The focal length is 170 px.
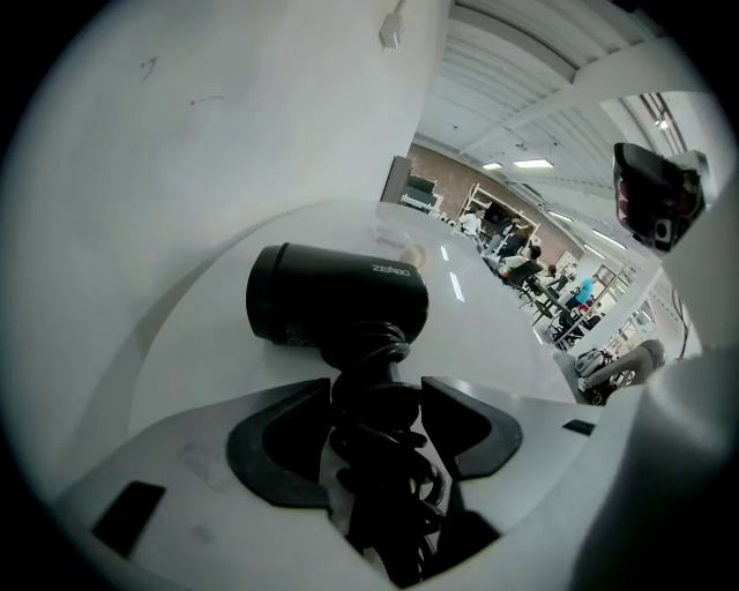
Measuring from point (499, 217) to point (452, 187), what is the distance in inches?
67.40

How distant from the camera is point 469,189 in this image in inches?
170.54

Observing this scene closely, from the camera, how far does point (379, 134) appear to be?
2.001 feet

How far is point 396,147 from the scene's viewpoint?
103.4 centimetres

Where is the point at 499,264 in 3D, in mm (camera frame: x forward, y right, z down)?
(2465, 2118, -505)

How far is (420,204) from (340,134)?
3.60 m

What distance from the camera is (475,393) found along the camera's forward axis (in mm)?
77

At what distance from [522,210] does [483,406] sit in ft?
22.39

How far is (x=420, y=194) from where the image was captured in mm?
3250

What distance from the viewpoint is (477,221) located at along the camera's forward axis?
3.32m

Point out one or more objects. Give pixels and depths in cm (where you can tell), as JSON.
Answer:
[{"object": "black hair dryer", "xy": [336, 301], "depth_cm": 9.3}, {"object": "round white table", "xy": [198, 359]}, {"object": "white wall", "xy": [232, 105]}]

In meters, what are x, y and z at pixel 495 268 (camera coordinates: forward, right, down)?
(2.541, 2.103, -0.457)

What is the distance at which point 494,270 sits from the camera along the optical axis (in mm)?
2576

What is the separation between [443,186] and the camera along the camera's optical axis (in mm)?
4474
